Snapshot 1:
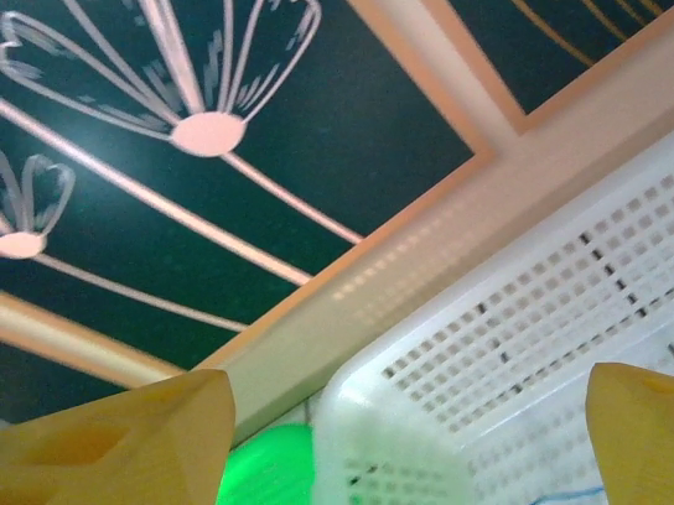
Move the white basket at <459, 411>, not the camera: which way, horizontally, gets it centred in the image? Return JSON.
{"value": "left"}

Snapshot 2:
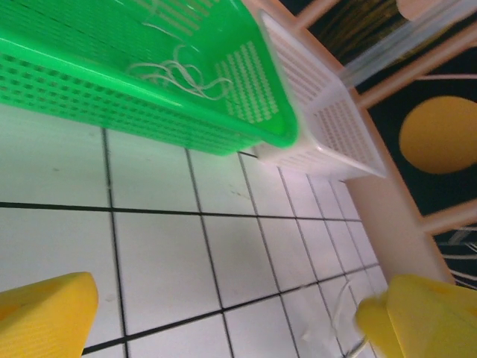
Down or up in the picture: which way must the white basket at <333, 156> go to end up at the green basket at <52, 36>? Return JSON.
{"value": "up"}

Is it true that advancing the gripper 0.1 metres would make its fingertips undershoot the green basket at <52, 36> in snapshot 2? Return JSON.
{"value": true}

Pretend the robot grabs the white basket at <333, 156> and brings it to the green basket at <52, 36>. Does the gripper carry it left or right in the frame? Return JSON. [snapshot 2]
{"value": "left"}

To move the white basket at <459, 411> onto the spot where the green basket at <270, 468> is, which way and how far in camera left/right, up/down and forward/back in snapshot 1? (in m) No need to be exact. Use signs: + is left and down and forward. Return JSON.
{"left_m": 0.13, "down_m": 0.04, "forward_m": 0.00}

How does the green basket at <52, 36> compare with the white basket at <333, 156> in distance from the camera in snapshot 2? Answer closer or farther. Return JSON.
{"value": "closer"}

